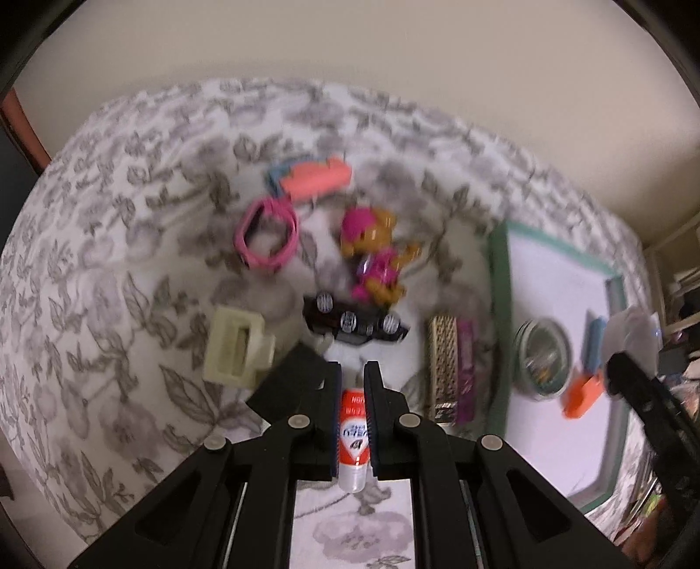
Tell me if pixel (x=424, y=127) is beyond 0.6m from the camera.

no

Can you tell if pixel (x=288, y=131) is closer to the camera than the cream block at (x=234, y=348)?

no

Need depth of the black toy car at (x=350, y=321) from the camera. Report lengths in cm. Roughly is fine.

Close to 17cm.

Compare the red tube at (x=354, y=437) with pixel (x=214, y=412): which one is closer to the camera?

Looks like the red tube at (x=354, y=437).

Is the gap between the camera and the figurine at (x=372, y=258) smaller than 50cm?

yes

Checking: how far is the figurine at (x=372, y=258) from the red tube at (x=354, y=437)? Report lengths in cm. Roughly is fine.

~12cm

